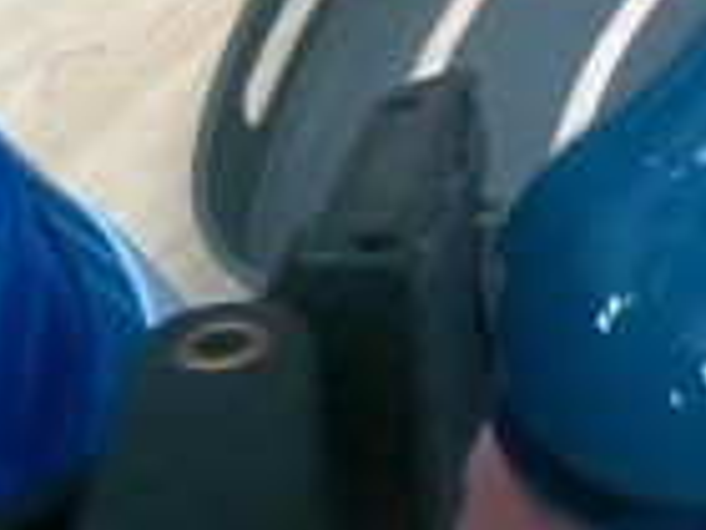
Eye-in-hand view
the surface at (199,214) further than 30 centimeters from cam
No
